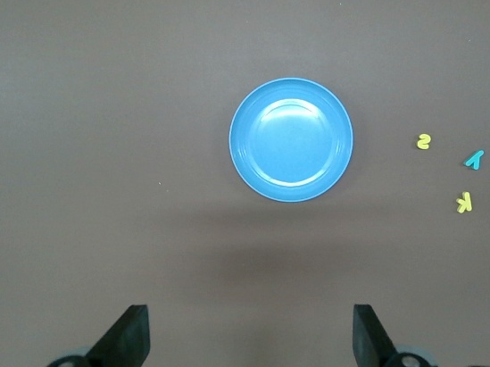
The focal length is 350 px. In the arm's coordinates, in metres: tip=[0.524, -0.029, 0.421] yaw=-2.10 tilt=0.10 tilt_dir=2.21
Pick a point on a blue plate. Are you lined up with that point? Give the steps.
Blue plate: pixel (290, 130)
Going straight down, the gripper lands at: (278, 173)
Error right in the image ≈ 0.022 m
Error up in the image ≈ 0.070 m
Image right, in the arm's axes = (cos(yaw), sin(yaw)) = (cos(-2.10), sin(-2.10)) = (-0.505, -0.863)
Image up, in the arm's axes = (-sin(yaw), cos(yaw)) = (0.863, -0.505)
Move = error right × image right + error up × image up = 0.022 × (-0.505, -0.863) + 0.070 × (0.863, -0.505) = (0.049, -0.054) m
Goal = tip + move = (0.524, -0.029) + (0.049, -0.054) = (0.573, -0.083) m
Length of the move = √(0.049² + (-0.054)²) = 0.073 m
Lined up (within 0.02 m)? 0.073 ≥ 0.02, so no
